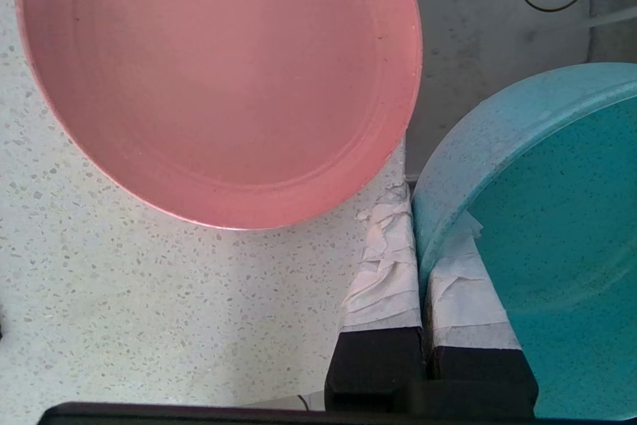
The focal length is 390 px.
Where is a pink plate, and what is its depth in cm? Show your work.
Position in the image: (233, 102)
Edge pixels: (56, 114), (410, 114)
Apparent size = 410 − 56 = 354 px
Actual size ≈ 19.2 cm
Distance = focal length × actual size ÷ apparent size = 390 × 19.2 ÷ 354 = 21.2 cm
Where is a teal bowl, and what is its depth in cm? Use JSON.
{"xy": [594, 163], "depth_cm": 15.6}
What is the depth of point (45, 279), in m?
0.25
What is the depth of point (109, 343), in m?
0.28
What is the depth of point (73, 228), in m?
0.24
